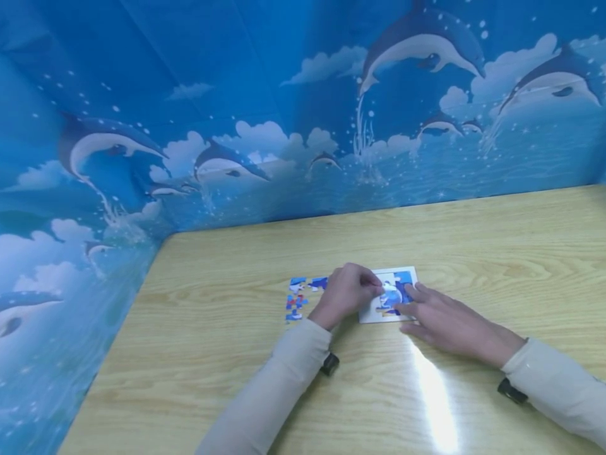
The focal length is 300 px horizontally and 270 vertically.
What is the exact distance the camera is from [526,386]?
30.2cm

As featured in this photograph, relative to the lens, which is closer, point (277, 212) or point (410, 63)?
point (410, 63)

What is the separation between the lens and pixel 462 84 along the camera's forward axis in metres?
0.456

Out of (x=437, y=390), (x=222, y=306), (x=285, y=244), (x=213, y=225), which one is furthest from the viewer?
(x=213, y=225)

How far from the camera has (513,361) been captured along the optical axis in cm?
31.2

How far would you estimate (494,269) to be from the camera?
0.493 metres

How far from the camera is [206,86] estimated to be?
19.28 inches

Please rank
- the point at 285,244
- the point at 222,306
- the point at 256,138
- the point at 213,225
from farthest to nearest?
the point at 213,225, the point at 285,244, the point at 222,306, the point at 256,138

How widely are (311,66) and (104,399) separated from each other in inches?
26.44

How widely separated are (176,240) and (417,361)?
2.006 feet

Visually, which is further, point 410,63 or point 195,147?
point 195,147

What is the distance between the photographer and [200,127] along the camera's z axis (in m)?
0.551

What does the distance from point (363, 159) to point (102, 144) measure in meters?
0.474

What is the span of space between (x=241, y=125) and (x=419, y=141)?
0.321 meters

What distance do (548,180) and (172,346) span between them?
818 mm

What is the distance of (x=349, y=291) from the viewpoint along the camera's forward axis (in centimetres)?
44.7

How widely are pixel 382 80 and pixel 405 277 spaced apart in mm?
361

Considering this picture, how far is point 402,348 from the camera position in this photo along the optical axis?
17.52 inches

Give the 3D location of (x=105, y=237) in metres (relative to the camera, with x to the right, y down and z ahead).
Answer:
(-0.380, 0.022, 0.620)

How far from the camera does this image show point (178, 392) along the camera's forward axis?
50.5cm

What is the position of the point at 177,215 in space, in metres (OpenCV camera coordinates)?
(-0.299, -0.031, 0.754)

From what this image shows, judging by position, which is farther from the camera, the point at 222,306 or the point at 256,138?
the point at 222,306

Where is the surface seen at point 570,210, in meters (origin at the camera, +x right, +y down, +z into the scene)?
(0.524, -0.038, 0.540)
